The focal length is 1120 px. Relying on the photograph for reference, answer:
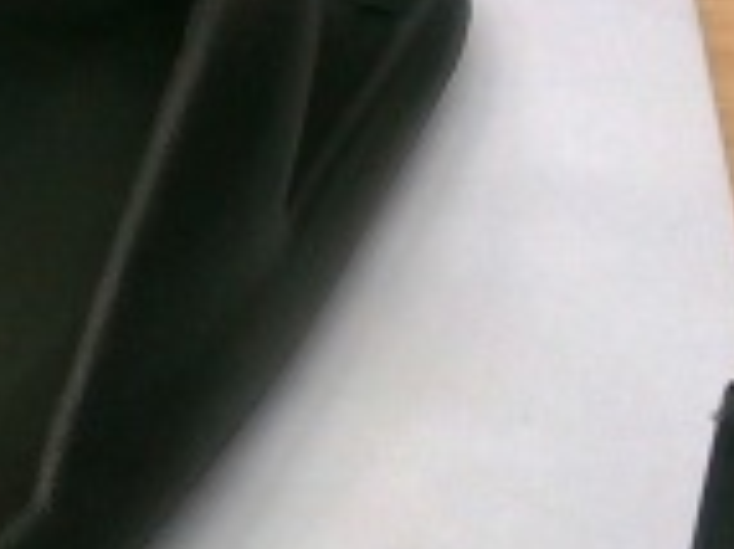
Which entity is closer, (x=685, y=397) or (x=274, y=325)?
(x=274, y=325)

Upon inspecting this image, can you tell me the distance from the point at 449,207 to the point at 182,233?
0.279ft

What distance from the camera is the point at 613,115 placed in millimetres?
256

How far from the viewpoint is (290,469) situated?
169 mm

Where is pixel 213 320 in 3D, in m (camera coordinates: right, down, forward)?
(-0.021, 0.006, 0.153)

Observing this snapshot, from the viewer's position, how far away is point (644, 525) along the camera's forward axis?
0.548 feet

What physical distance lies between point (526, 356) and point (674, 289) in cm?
3.4

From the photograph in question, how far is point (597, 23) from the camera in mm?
290

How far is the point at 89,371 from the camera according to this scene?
0.136 metres

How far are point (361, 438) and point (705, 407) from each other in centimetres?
5.5

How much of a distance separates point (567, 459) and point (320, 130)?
2.69 inches

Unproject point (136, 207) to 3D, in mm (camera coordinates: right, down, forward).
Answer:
(-31, -9, 146)

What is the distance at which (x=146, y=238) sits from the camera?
14.5cm

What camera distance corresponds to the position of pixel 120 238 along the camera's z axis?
144 millimetres

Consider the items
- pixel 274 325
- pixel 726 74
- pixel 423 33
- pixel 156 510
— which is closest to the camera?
pixel 156 510

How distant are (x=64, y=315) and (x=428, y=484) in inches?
2.36

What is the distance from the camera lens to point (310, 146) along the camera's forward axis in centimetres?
19.2

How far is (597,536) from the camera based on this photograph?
16.4 cm

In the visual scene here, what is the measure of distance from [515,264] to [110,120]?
0.260 feet

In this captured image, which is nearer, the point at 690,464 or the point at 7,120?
the point at 690,464

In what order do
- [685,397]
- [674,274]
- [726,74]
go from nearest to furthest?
[685,397] < [674,274] < [726,74]

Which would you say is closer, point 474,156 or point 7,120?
point 7,120

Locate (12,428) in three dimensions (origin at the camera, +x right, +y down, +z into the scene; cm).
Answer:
(-4.7, 2.0, 14.1)
